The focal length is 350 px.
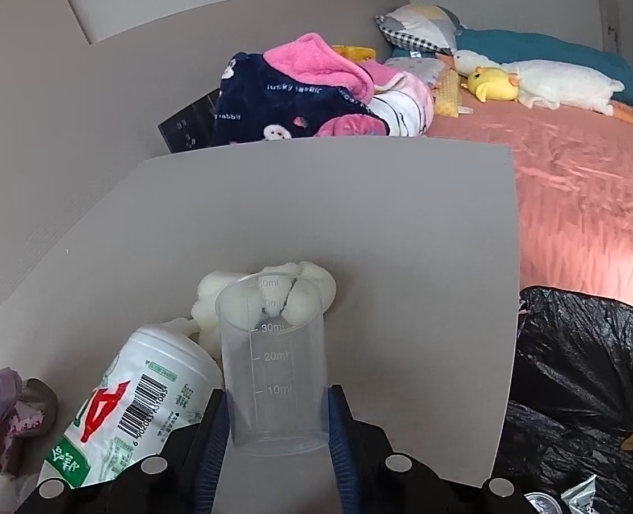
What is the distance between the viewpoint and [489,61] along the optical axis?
3.831 feet

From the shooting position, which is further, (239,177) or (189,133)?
(189,133)

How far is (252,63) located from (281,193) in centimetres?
34.6

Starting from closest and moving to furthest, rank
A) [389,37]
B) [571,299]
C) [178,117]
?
1. [571,299]
2. [178,117]
3. [389,37]

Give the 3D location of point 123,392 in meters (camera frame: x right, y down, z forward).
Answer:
(-0.082, 0.056, 0.124)

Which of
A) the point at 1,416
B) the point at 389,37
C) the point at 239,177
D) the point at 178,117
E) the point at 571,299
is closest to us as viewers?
the point at 1,416

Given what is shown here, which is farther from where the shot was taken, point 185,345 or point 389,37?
point 389,37

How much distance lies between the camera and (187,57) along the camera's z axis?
52.6 cm

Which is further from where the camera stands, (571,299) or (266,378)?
(571,299)

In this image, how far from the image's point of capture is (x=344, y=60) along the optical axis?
46.6 cm

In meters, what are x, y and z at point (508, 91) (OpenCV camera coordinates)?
(0.723, -0.640, 1.059)

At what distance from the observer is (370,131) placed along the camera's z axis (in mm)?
454

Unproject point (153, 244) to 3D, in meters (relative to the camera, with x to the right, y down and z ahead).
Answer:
(-0.140, -0.014, 0.281)

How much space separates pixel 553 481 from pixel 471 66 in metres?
1.449

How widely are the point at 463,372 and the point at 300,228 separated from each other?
0.477 ft

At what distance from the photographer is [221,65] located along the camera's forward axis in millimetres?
604

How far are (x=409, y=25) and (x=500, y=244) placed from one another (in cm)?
164.8

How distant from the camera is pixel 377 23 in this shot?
1390 millimetres

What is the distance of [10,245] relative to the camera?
1.009ft

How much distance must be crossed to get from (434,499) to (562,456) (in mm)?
402

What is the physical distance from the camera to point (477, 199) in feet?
0.748

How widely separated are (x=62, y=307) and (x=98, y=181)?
9.57 inches

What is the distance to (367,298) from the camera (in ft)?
0.599
